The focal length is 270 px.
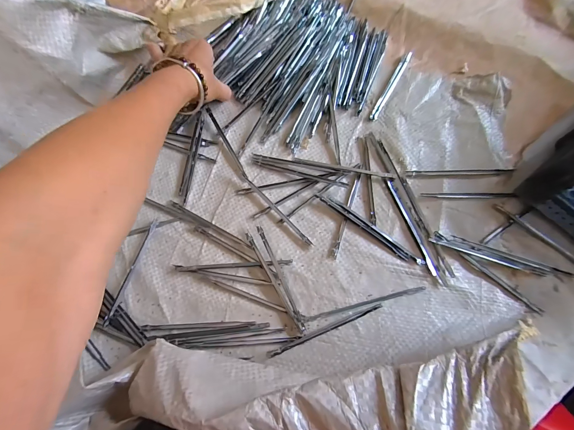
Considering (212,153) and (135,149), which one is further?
(212,153)

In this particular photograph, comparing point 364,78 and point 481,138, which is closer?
point 481,138

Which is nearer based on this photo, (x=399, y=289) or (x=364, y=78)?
(x=399, y=289)

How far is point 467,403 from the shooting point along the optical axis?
5.91 inches

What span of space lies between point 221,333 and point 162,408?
0.109 meters

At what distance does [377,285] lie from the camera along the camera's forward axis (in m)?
0.305

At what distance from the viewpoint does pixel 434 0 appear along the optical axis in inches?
17.72

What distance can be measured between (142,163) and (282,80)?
10.23 inches

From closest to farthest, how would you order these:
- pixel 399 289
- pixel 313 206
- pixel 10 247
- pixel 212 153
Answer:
pixel 10 247, pixel 399 289, pixel 313 206, pixel 212 153

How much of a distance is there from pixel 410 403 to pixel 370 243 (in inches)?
7.24

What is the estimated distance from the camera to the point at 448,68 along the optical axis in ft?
1.320

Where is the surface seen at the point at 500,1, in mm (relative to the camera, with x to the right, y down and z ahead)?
(351, -351, 449)

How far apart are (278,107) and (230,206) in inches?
6.16

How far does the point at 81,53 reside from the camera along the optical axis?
36.0 centimetres

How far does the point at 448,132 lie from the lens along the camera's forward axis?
36.8 centimetres

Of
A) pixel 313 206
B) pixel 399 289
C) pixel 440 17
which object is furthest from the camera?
pixel 440 17

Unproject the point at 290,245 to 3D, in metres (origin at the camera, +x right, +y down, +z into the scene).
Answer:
(0.004, 0.036, 0.327)

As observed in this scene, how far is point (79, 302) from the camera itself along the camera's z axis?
0.142 meters

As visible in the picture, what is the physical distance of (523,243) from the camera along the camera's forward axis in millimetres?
312

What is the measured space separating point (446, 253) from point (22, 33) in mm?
529

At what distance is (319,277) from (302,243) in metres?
0.044

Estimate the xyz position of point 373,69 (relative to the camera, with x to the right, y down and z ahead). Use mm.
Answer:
(126, -213, 400)

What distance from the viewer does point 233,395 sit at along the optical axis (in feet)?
0.683
